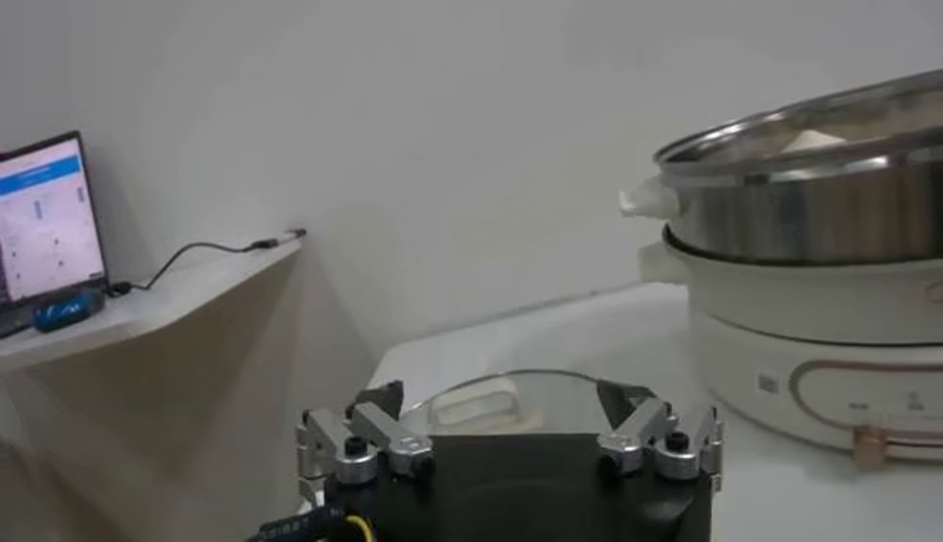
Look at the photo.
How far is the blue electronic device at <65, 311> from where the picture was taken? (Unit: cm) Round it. 51 centimetres
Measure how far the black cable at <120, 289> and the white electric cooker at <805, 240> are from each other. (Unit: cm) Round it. 77 centimetres
